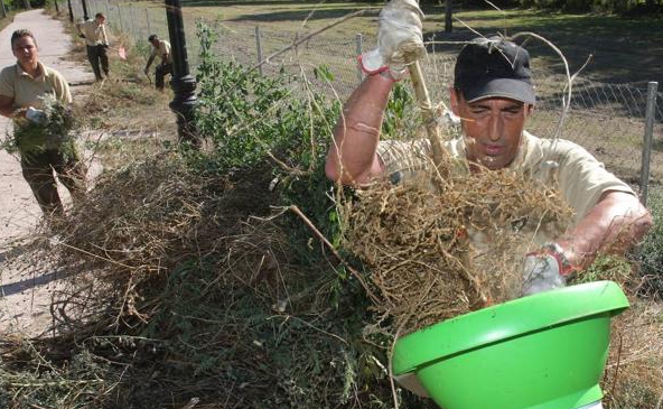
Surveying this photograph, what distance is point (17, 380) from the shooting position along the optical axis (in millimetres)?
2513

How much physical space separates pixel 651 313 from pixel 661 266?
170cm

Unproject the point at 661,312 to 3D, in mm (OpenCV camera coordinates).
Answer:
(1745, 569, 3398)

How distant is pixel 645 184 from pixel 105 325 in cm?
368

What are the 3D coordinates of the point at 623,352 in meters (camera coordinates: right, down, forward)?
(1.15, 0.59, 2.54)

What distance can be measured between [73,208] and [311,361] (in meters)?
1.69

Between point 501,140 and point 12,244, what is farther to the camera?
point 12,244

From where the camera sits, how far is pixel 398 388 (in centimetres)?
232

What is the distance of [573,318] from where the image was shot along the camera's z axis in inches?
52.2

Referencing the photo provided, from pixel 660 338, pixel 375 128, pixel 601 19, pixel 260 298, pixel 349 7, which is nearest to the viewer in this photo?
pixel 375 128

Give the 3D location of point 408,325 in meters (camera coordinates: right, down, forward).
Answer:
(0.20, 0.31, 1.66)

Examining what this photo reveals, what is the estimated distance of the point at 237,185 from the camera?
2979 mm

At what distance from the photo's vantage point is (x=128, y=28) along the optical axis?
23.4 m

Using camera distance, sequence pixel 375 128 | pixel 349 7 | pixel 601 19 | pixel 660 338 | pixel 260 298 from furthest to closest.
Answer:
pixel 349 7, pixel 601 19, pixel 660 338, pixel 260 298, pixel 375 128

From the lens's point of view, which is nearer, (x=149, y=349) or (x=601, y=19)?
(x=149, y=349)

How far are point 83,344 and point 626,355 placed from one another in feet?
6.99

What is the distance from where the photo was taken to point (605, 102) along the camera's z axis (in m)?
10.8

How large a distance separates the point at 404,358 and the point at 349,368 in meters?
0.69

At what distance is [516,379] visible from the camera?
1.39 meters

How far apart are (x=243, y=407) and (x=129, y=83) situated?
11.7 m

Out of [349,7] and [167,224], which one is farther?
[349,7]

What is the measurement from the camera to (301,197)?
2.56 m

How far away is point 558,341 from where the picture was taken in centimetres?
137
